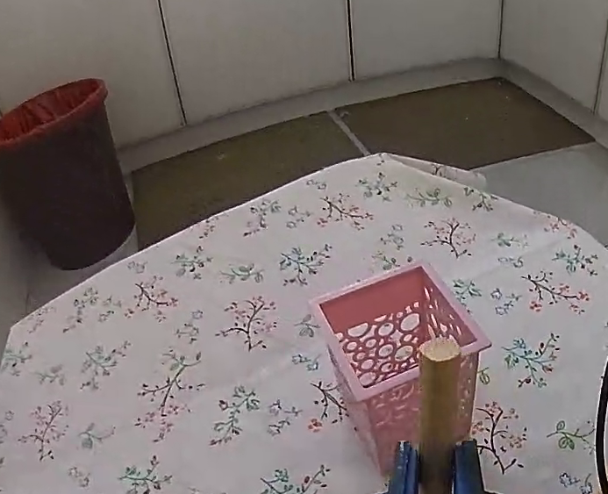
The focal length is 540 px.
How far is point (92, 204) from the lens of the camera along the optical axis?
3.165ft

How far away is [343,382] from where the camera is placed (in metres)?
0.301

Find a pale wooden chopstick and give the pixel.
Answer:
(437, 385)

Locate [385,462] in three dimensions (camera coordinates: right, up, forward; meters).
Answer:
(0.048, -0.135, 0.317)

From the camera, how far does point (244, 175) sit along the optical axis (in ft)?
3.785

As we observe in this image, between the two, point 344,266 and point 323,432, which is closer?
point 323,432

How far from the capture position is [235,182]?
3.736 feet

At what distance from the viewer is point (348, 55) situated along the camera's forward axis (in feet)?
4.044

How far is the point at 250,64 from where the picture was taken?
1180 mm

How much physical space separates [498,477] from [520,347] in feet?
0.372

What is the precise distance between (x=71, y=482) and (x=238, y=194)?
0.791m

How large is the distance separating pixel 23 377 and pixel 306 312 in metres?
0.278

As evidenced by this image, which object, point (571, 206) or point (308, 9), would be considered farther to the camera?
point (308, 9)

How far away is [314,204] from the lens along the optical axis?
0.545m

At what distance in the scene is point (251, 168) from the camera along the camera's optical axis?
117.0 centimetres

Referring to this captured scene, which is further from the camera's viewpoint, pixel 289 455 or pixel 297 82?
pixel 297 82

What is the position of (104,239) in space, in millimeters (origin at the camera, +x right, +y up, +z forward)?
(-394, 25, 1014)

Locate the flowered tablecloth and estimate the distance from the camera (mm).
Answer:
(159, 385), 416 mm

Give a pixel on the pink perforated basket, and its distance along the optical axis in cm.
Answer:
[387, 324], 33.4 cm

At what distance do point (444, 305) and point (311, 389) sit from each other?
5.34 inches

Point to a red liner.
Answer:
(48, 112)
